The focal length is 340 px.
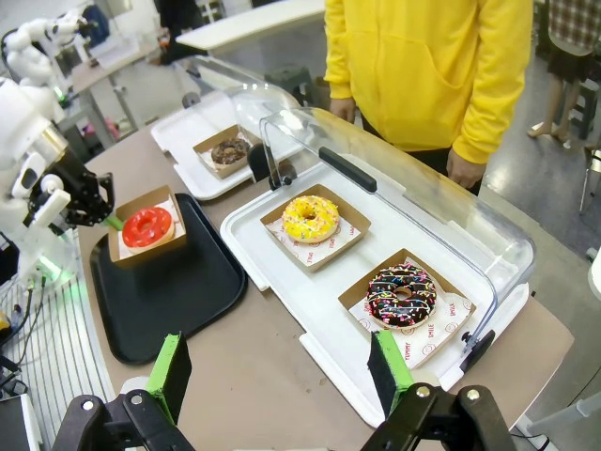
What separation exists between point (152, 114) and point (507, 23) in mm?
2680

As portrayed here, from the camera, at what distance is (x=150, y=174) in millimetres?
913

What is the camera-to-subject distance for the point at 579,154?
1503 mm

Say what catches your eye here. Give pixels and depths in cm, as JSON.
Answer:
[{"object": "chocolate donut", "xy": [227, 151], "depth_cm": 83.6}, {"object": "tray", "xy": [174, 292], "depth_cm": 62.0}]

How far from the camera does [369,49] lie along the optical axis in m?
0.575

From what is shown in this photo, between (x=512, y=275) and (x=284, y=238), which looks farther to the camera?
(x=284, y=238)

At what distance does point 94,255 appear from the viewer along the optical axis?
0.750 m

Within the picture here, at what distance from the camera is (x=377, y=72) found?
0.588 m

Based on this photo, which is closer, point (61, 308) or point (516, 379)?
point (516, 379)

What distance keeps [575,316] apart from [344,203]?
47.97 inches

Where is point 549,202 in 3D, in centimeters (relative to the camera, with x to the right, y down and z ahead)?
(132.0, -17.5, 142.9)

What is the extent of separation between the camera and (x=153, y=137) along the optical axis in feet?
3.528

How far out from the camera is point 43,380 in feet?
1.966

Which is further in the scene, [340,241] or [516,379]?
[340,241]

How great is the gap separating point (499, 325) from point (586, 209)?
1546 mm

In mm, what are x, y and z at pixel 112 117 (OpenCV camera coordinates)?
(-1430, -923, 2305)

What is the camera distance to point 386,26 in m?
0.510

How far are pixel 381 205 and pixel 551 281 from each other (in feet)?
3.788
